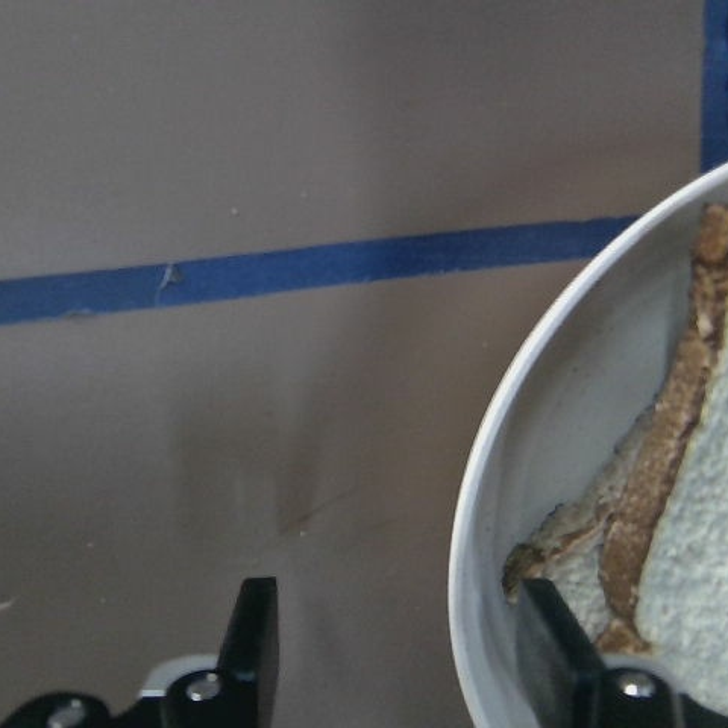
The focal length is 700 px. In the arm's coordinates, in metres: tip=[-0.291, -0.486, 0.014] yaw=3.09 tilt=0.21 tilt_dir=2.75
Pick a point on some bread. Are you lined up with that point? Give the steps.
Bread: pixel (692, 569)
Spot straight below the gripper: (368, 566)
Error right in the picture: about 0.067 m
Error up in the picture: about 0.009 m
Picture right, in the arm's axes = (cos(yaw), sin(yaw)) = (cos(3.09), sin(3.09)) = (-0.999, 0.052)
Picture up, in the arm's axes = (-sin(yaw), cos(yaw)) = (-0.052, -0.999)
Move = error right * picture right + error up * picture up = 0.067 * (-0.999, 0.052) + 0.009 * (-0.052, -0.999) = (-0.067, -0.006) m
Goal = tip + move = (-0.291, -0.486) + (-0.067, -0.006) = (-0.358, -0.492) m
Length of the move = sqrt((-0.067)^2 + (-0.006)^2) = 0.067 m
Lined up (within 0.02 m)? 0.067 >= 0.02, so no
